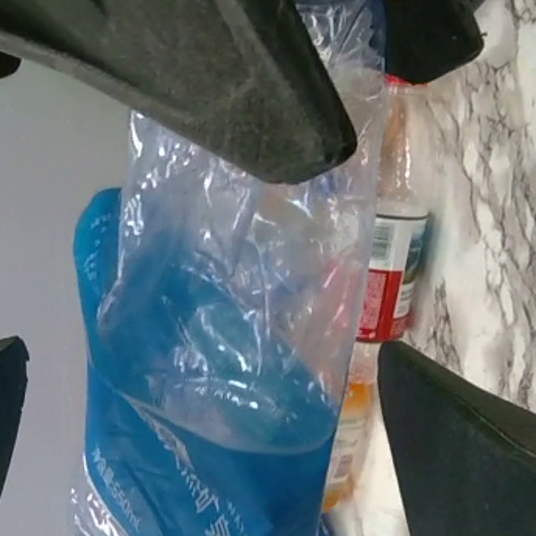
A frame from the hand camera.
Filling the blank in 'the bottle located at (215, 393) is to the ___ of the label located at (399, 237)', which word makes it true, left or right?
left
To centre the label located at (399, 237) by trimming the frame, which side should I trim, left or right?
left
